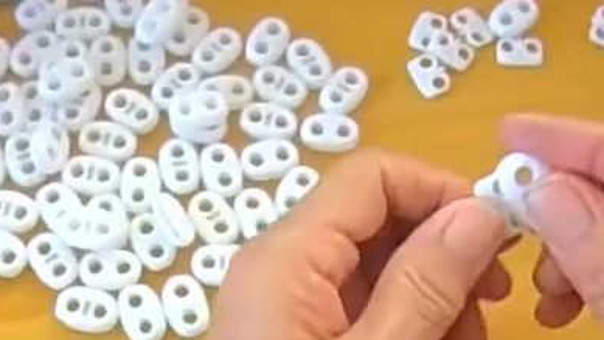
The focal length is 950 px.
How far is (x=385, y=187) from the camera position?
0.868 feet

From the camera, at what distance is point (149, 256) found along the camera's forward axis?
347 millimetres

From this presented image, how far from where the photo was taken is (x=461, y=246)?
0.846 feet

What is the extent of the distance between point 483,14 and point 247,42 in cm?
9.8

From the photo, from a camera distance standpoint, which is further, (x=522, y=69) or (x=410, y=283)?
(x=522, y=69)

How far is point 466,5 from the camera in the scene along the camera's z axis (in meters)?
0.40

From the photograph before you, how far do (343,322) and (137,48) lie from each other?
0.17 meters

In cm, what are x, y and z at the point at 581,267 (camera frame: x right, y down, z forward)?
(7.3, 2.6, 25.2)

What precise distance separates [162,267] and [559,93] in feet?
0.56

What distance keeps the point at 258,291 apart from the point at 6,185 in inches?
5.91

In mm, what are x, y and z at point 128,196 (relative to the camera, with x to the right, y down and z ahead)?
(-66, 10, 355)

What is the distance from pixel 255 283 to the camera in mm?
251

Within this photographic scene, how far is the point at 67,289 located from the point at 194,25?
121 mm

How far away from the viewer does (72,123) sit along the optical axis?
0.37 metres

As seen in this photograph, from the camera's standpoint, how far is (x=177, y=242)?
1.144ft

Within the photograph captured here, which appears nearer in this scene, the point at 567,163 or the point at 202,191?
the point at 567,163

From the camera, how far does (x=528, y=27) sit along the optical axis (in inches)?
15.52

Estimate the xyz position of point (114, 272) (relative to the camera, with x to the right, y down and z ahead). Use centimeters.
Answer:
(-6.9, 3.7, 34.5)

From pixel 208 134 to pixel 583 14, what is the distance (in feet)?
0.54

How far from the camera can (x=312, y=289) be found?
0.811 feet

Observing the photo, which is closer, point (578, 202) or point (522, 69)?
point (578, 202)

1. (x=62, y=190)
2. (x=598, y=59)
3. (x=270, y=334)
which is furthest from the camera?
(x=598, y=59)

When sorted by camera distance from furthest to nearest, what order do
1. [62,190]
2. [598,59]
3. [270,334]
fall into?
[598,59] → [62,190] → [270,334]
